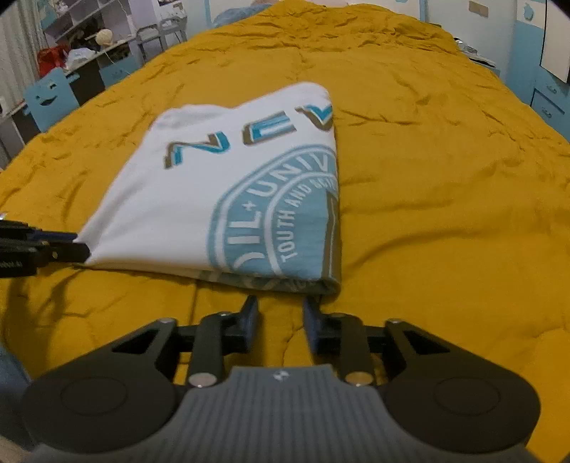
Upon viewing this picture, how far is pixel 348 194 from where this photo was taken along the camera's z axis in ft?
0.712

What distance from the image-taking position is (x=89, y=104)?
0.692 metres

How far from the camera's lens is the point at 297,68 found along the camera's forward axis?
57.0 centimetres

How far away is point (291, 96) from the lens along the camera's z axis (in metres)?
0.332

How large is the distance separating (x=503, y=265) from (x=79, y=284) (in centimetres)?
34.0

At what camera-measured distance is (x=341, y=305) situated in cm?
15.4

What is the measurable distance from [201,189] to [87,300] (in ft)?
0.438

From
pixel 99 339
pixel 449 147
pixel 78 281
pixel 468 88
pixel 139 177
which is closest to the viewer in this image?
pixel 99 339

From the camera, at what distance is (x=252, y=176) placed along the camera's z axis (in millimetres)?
201

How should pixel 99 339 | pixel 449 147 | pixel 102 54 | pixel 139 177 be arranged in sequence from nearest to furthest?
pixel 99 339 → pixel 139 177 → pixel 449 147 → pixel 102 54

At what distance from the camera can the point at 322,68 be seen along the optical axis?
539mm

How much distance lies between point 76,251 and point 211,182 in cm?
14.1

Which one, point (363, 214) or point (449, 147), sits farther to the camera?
point (449, 147)

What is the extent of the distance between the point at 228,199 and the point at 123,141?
38.1cm

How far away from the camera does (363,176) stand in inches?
9.24

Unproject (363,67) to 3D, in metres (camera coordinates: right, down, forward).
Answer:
(0.200, -0.421, 0.527)

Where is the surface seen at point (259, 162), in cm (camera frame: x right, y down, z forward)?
(-1.8, -6.4, 21.4)

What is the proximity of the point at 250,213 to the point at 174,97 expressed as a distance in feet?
1.812

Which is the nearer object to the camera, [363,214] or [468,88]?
[363,214]

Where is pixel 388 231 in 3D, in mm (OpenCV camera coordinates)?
(76, -6, 178)

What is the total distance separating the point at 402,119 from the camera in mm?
331

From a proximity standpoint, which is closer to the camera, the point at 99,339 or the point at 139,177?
the point at 99,339
